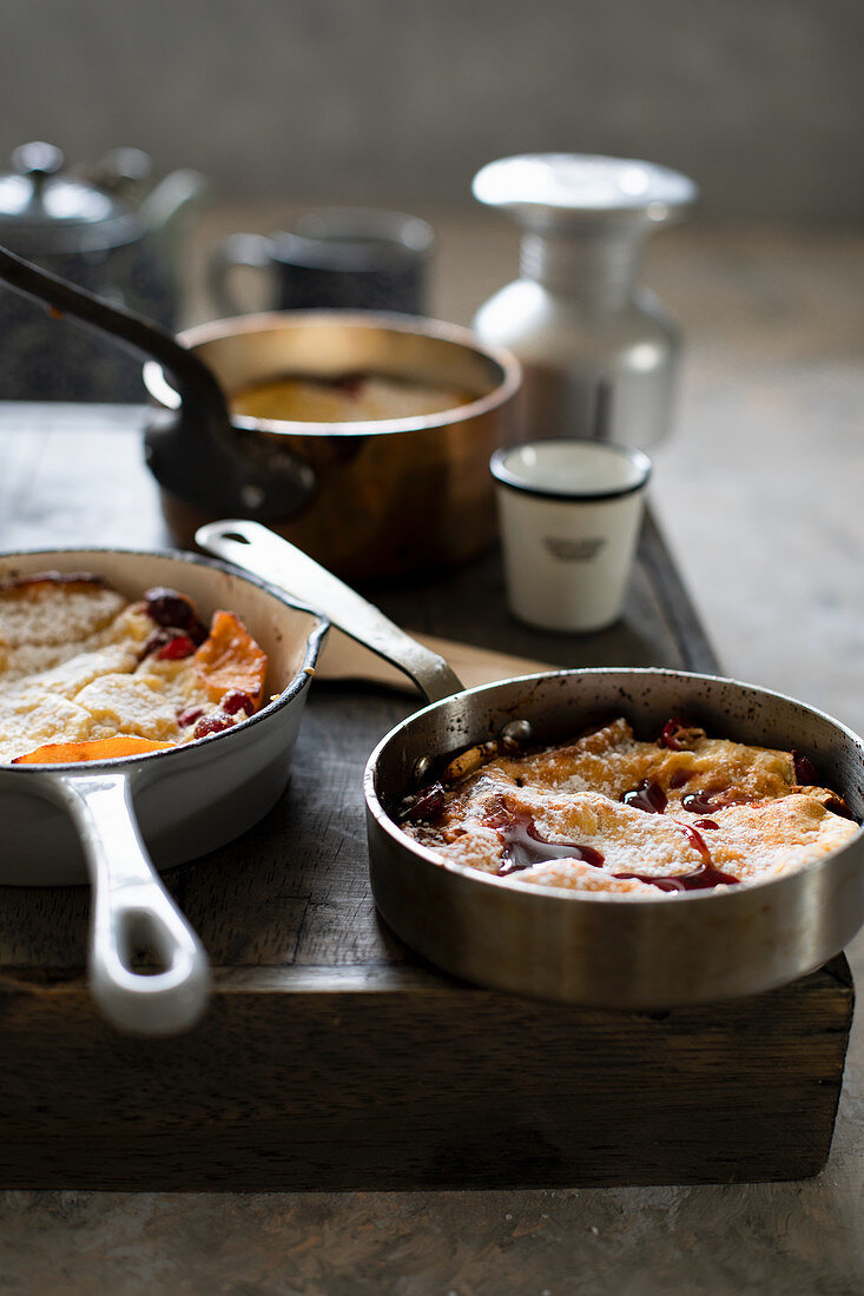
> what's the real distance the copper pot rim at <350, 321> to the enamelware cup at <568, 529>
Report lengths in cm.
Best guess: 19.5cm.
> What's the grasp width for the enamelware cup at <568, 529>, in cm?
Looks like 7.8cm.
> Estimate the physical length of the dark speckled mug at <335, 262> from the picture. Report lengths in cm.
Roughly 13.8cm at its longest.
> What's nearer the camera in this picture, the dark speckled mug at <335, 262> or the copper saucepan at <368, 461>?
That would be the copper saucepan.
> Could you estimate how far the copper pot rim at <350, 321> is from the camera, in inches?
37.9in or so.
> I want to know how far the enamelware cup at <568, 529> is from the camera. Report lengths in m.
Maybe 0.827m.
